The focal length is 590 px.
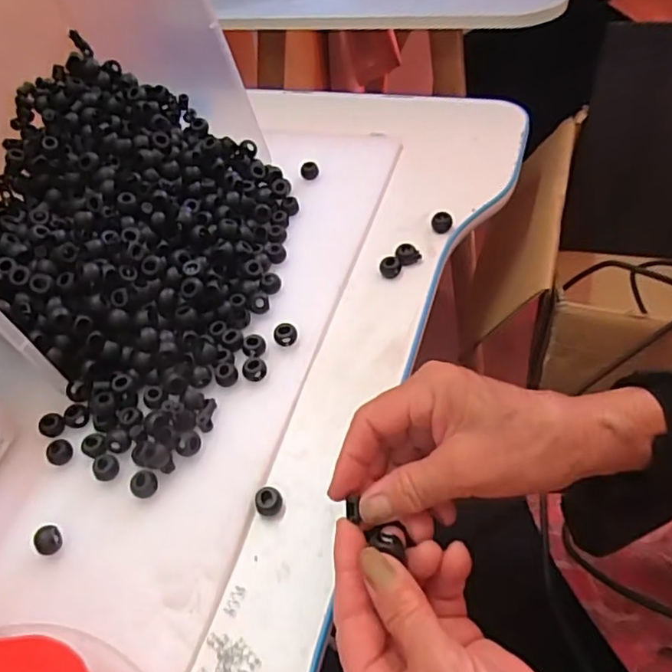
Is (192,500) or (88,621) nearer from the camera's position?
(88,621)

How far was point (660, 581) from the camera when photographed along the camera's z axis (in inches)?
15.62

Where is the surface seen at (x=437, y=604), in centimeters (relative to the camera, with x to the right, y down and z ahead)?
(5.0, 13.7, 30.5)

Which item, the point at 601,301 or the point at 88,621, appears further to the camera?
the point at 601,301

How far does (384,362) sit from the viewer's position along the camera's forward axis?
17.45 inches

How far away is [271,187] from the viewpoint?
540 millimetres

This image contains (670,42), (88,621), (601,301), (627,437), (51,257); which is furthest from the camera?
(601,301)

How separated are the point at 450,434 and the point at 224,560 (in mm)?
164

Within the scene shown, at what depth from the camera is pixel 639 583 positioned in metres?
0.398

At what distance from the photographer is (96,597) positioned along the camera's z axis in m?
0.340

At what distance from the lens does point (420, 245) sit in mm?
514

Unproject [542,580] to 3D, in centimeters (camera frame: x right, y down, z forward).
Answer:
(14.5, 17.4, 43.2)

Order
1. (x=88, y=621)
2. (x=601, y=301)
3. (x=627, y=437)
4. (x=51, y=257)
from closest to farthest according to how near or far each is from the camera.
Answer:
(x=627, y=437)
(x=88, y=621)
(x=51, y=257)
(x=601, y=301)

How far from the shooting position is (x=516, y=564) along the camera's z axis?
0.439 m

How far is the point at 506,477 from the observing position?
0.284 meters

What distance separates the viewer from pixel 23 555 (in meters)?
0.355

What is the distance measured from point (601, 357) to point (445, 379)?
0.904ft

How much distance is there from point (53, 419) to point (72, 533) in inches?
3.60

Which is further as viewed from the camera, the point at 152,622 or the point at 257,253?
the point at 257,253

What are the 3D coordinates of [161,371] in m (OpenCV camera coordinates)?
(-0.131, 0.026, 0.426)

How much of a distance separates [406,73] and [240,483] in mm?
1346

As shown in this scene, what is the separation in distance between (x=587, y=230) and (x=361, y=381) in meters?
0.444

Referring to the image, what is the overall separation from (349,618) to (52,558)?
198mm
